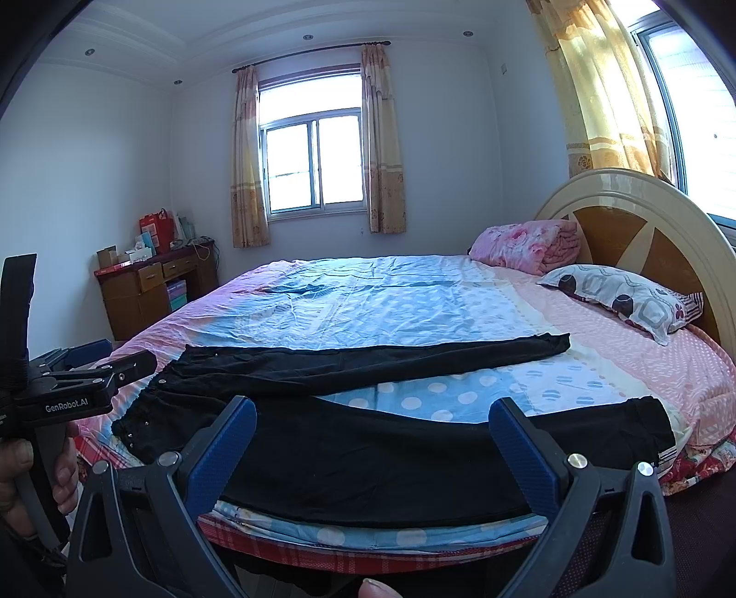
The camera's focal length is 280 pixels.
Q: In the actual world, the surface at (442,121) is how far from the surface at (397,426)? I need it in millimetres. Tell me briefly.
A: approx 2610 mm
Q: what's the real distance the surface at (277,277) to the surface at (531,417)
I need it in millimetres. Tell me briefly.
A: Somewhere around 1239 mm.
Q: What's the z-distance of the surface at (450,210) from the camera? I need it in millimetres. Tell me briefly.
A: That's 2321 mm.
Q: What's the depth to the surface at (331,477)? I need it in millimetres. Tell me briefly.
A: Looks like 304 mm.
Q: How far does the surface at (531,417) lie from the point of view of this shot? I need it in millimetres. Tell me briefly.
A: The depth is 318 mm.
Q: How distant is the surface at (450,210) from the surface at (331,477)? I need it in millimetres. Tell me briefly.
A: I get 2434 mm.
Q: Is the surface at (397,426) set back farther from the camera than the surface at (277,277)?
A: no
